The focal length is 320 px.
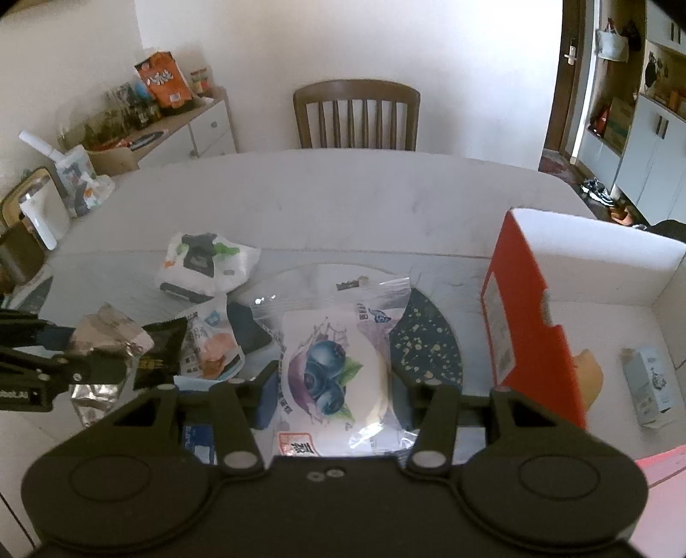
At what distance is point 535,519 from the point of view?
3.4 centimetres

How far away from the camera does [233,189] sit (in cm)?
49.3

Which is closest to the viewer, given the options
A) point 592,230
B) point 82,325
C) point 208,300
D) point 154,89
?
point 82,325

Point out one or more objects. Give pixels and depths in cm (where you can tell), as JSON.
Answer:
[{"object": "small black sachet", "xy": [161, 356], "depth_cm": 24.6}, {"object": "small pale carton", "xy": [650, 386]}]

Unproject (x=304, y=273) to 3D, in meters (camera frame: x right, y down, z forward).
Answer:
(-0.036, -0.021, 0.347)

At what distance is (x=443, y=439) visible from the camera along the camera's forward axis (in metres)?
0.06

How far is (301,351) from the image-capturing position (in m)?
0.13

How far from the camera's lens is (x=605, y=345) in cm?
24.6

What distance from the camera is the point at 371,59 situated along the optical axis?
0.90m

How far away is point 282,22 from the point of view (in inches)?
31.80

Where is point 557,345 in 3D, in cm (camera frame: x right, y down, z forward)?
(12.7, 3.0, 15.0)

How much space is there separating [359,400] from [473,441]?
0.444 feet

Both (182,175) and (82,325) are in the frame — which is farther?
(182,175)

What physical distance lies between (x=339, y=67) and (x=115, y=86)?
845 millimetres

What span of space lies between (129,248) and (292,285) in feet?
0.96

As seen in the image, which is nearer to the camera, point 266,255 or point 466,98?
point 266,255

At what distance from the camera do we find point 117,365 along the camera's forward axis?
0.526 ft
